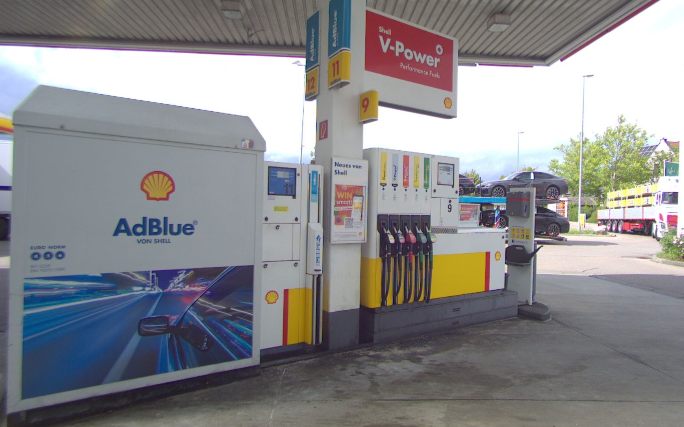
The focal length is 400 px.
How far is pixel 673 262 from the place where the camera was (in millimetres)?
12895

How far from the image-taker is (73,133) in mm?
2858

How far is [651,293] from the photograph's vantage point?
7.97 metres

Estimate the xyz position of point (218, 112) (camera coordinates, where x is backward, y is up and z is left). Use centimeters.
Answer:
(-346, 84, 106)

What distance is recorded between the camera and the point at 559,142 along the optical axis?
2809 inches

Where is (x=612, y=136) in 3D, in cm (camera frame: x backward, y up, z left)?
(-5668, 1060, -3892)

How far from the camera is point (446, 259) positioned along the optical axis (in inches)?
198

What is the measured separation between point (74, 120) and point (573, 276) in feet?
34.9

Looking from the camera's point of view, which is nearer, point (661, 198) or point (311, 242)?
point (311, 242)

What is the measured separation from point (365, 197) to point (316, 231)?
0.79m

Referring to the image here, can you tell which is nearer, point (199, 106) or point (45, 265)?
point (45, 265)

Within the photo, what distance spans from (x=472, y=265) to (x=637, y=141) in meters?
62.2

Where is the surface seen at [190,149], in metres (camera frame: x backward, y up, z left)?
(-3.29, 0.51, 1.24)

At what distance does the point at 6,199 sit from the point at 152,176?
0.89m

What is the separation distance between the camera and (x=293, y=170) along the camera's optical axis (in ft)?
13.0

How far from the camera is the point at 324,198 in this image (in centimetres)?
435

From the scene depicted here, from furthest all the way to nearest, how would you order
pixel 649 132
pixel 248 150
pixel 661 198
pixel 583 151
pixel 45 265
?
pixel 583 151, pixel 649 132, pixel 661 198, pixel 248 150, pixel 45 265

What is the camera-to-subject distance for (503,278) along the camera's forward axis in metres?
5.86

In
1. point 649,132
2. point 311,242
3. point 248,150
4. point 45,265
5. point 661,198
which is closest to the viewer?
point 45,265

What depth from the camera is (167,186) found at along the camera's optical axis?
3.21m

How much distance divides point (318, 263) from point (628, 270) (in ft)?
34.8

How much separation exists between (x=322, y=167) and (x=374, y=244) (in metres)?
0.99

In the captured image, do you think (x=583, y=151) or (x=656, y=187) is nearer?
(x=656, y=187)
